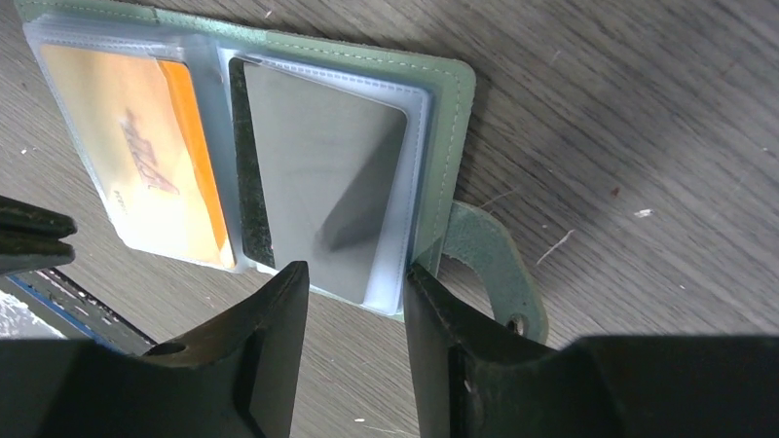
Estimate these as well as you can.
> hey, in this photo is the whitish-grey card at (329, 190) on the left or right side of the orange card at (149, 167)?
right
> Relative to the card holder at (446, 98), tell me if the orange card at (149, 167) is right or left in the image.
left
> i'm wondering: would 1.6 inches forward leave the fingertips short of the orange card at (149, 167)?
no
